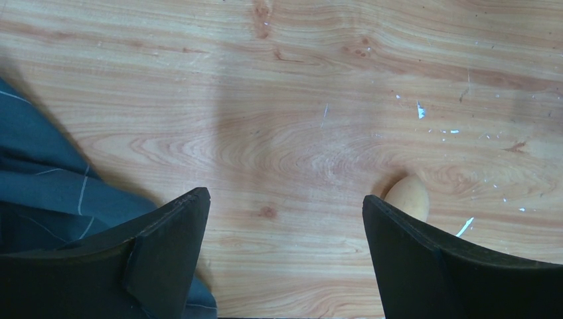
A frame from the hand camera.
how much left or right till im lined up with the cloth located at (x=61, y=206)
Use a full sentence. The left/right displacement of the cloth relative to the tool tip is 167 mm to the left.
Along the gripper's pointing direction, would the cloth lie beyond a 60 mm advance? no
